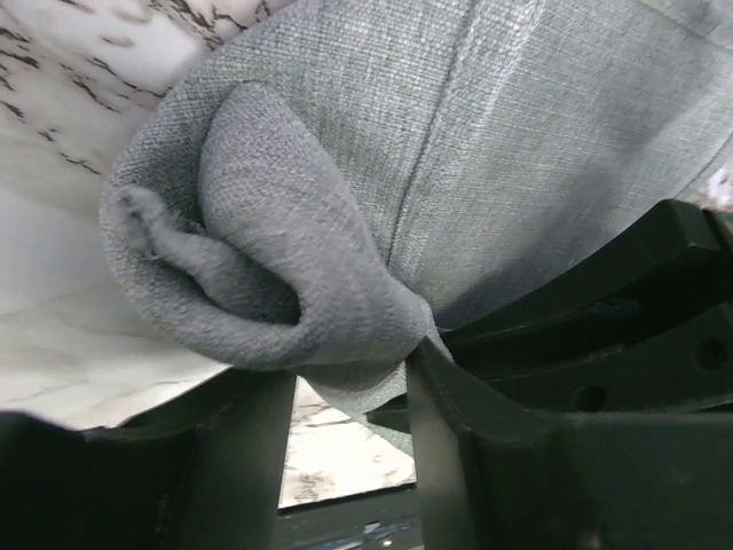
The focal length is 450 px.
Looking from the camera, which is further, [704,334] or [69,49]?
[704,334]

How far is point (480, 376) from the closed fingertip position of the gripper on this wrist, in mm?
51

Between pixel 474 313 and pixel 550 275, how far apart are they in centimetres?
4.2

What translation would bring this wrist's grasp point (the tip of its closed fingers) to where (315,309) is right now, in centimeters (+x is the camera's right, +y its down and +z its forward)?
(-0.5, -1.3, -5.7)

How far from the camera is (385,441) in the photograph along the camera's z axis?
25.7 centimetres

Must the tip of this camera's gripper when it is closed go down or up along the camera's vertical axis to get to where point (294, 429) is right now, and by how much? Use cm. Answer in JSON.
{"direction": "down", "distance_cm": 4.7}

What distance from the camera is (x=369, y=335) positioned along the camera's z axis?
10.5 centimetres

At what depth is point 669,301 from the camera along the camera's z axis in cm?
13.5

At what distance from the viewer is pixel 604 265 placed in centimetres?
14.2

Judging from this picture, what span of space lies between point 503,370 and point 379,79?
0.359 feet

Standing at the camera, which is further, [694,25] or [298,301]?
[694,25]

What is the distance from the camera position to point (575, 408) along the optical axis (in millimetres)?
130

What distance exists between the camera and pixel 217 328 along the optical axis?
0.091 m

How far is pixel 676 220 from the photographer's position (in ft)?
0.419

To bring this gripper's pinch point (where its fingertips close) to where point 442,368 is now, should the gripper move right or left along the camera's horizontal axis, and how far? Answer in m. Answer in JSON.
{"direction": "right", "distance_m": 0.024}

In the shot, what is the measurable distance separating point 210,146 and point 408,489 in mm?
316

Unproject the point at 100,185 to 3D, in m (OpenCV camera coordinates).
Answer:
(-0.056, -0.020, 0.093)

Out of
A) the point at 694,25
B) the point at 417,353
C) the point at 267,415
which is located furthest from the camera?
the point at 694,25

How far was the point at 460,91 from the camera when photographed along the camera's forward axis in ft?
0.374

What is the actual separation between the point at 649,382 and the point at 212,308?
0.365 feet

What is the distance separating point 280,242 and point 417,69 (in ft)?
0.175

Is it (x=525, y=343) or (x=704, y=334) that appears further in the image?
(x=525, y=343)

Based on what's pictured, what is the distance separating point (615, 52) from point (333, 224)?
10.7cm

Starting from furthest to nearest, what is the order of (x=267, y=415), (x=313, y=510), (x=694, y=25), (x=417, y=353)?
(x=313, y=510) > (x=694, y=25) > (x=417, y=353) > (x=267, y=415)

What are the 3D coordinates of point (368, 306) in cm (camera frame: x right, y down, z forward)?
(0.0, 0.6, 10.1)

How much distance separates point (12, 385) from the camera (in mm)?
115

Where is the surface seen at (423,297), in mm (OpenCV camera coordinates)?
(20, 6, 171)
